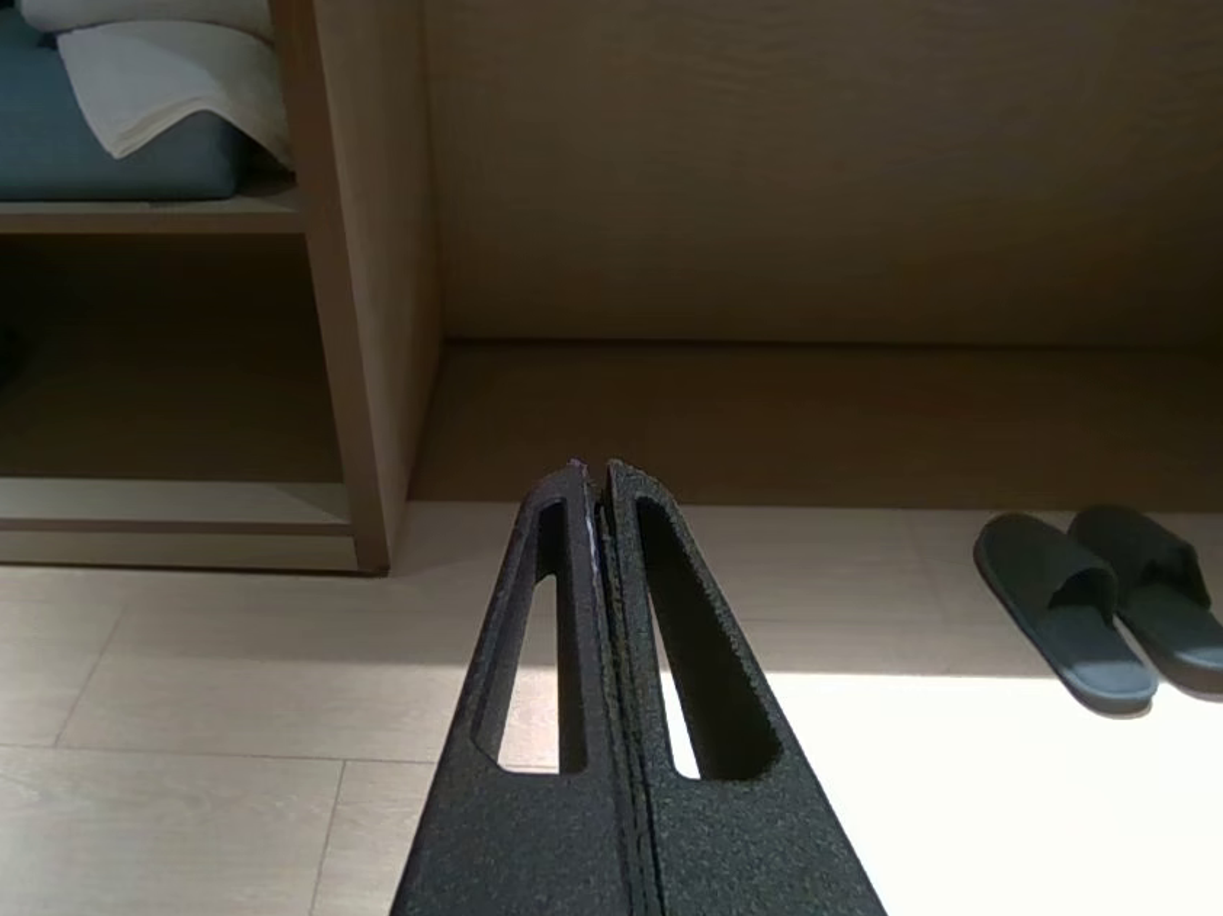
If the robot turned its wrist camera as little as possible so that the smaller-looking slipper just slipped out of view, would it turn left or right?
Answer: left
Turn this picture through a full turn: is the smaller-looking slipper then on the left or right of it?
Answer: right
